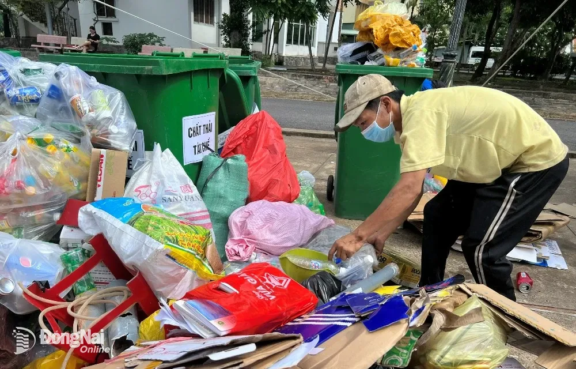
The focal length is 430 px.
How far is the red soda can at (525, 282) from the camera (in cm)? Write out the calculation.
Endpoints: (524, 271), (524, 293)
Actual size ≈ 13.2 cm
Size in the image = 293 - 271 = 22 px
Depth = focal length · actual size / size in the image = 430 · 13.2 / 22 = 258.0 cm
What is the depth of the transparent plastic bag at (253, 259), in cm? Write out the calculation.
Endpoints: (223, 264), (279, 260)
Actual size ≈ 32.4 cm
Size in the image = √((279 - 223)² + (264 - 260)²) = 56 px
Depth = focal length · actual size / size in the image = 430 · 32.4 / 56 = 248.8 cm
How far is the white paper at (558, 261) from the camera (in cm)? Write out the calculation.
Endpoints: (546, 261), (565, 261)
Actual size ≈ 13.5 cm
Size in the image = 565 - 546 = 19 px
Depth = focal length · actual size / size in the image = 430 · 13.5 / 19 = 305.5 cm
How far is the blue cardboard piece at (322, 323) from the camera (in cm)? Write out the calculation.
Endpoints: (275, 331), (344, 295)
Actual size ≈ 27.4 cm
Size in the image = √((344 - 275)² + (331 - 295)²) = 78 px
Depth = focal length · actual size / size in the image = 430 · 27.4 / 78 = 151.1 cm
